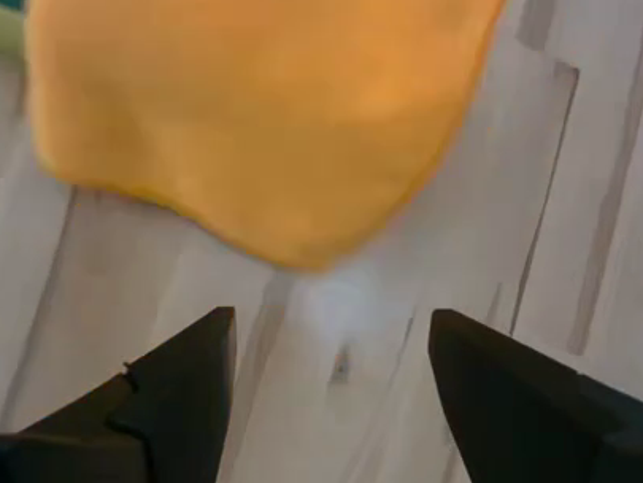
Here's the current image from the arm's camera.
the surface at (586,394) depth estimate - 7.0 centimetres
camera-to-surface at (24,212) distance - 22.5 centimetres
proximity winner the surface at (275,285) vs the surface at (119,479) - The surface at (119,479)
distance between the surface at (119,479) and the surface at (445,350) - 6.6 centimetres
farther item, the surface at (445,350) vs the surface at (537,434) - The surface at (445,350)
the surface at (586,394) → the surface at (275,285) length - 18.8 centimetres
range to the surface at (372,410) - 25.5 centimetres
